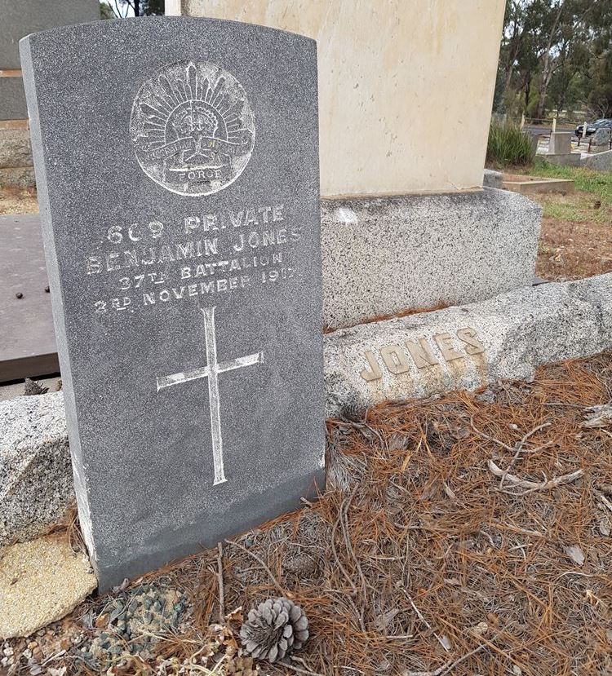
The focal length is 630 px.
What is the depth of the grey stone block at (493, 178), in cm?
619.5
